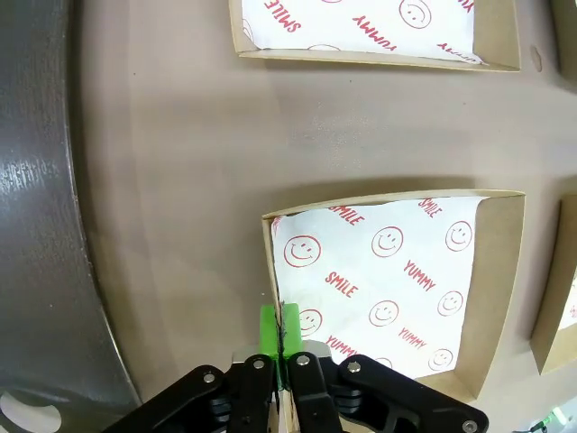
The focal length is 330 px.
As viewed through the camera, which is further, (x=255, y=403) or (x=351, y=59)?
(x=351, y=59)

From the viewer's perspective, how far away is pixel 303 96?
0.145 metres

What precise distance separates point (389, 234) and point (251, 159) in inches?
3.01

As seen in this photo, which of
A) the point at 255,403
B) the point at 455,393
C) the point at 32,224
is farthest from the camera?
the point at 455,393

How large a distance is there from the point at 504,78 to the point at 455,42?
0.039 meters

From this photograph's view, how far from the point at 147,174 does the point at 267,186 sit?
0.196ft

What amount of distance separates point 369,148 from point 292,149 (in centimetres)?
3.8

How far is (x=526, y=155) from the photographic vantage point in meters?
0.160

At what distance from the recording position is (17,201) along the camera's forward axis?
5.60 inches

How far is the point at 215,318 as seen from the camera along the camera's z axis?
0.173 meters

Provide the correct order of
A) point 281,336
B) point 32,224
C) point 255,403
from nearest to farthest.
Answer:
point 255,403, point 281,336, point 32,224

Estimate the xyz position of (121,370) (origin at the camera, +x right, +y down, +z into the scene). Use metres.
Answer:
(-0.110, 0.098, 0.179)

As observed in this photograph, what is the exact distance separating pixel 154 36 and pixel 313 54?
0.253ft

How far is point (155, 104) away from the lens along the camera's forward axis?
140 millimetres

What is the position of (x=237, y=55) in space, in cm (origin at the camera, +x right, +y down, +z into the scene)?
(-2.4, -7.7, 13.7)

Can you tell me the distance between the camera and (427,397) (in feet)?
0.258

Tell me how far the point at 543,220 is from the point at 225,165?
205 millimetres

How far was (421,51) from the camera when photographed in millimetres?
140

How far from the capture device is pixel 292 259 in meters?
0.156

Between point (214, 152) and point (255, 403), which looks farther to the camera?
point (214, 152)

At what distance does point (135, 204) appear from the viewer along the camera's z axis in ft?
0.501

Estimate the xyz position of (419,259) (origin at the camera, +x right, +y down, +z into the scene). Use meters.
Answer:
(0.069, 0.020, 0.162)

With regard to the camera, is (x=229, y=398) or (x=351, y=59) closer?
(x=229, y=398)
